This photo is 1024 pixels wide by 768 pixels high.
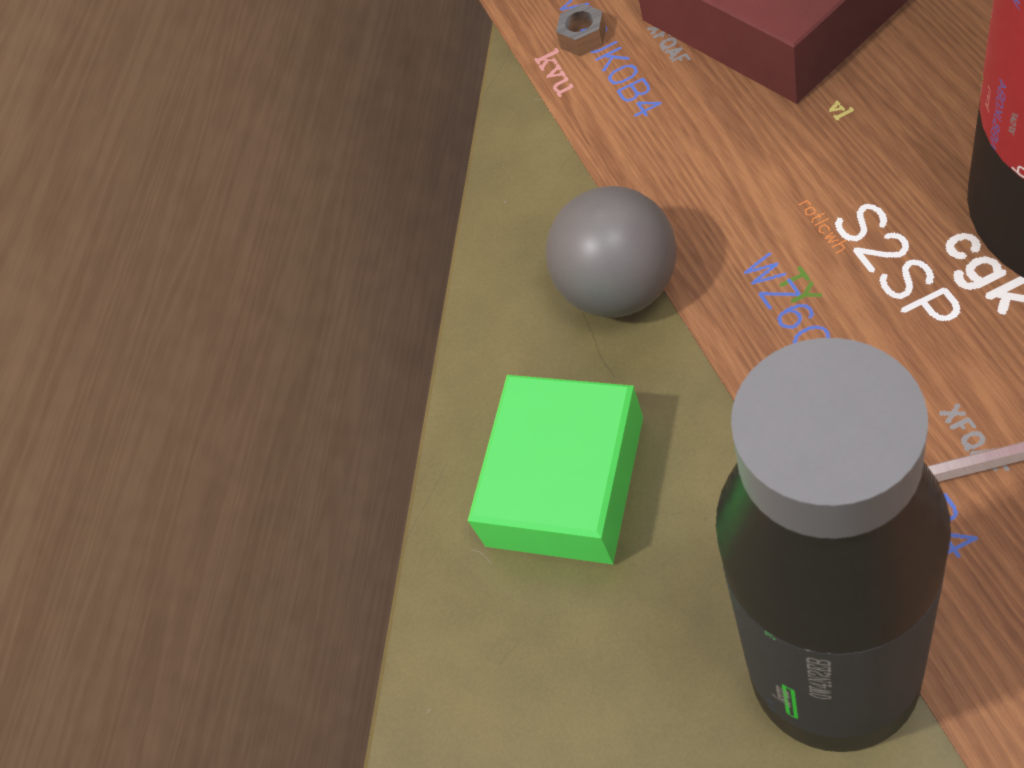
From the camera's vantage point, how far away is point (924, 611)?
0.704 ft

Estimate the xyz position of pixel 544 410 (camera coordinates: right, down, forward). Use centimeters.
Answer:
(0.9, 0.8, 32.9)

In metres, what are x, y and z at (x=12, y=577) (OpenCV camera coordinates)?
(-0.285, 0.110, 0.658)

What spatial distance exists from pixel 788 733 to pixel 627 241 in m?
0.140

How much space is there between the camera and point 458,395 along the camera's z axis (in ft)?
1.196

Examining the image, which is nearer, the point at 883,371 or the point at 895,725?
the point at 883,371

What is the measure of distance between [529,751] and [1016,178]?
0.200 m

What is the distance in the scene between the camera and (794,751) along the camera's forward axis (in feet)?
0.942

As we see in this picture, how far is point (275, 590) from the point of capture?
3.170 ft

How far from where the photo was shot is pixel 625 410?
32.3 cm

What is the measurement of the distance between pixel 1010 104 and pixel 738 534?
0.514ft

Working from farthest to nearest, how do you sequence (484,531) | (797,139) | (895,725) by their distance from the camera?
(797,139)
(484,531)
(895,725)

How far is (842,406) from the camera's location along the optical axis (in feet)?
0.599

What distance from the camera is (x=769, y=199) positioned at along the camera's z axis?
1.221 feet

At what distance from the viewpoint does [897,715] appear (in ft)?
0.879

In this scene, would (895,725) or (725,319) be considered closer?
(895,725)

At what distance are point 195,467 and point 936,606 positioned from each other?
698mm
